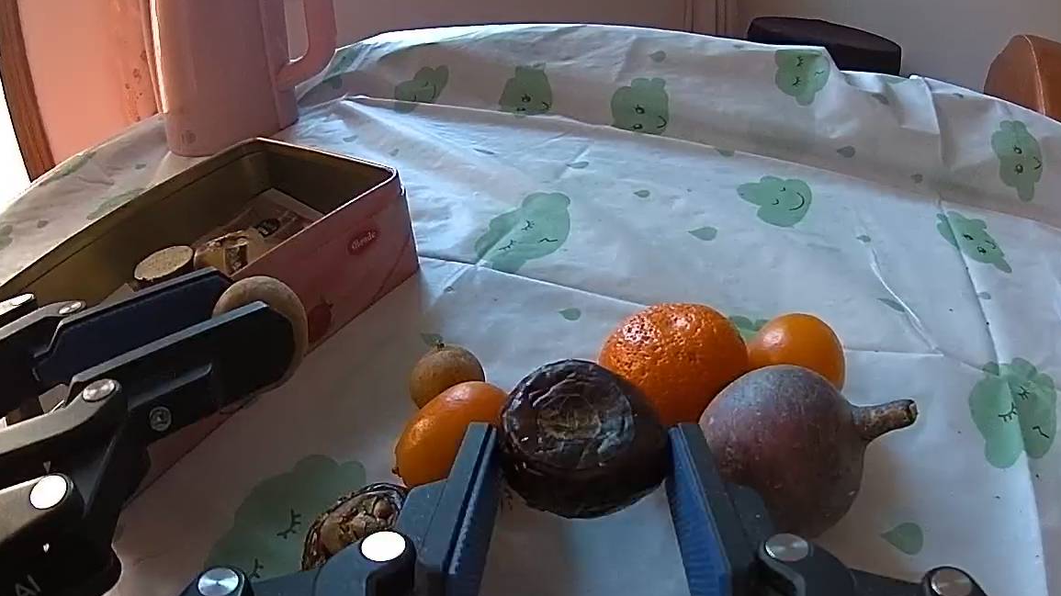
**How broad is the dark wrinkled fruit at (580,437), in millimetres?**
34

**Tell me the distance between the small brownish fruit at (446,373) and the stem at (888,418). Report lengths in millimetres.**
130

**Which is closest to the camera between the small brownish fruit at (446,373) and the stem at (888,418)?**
stem

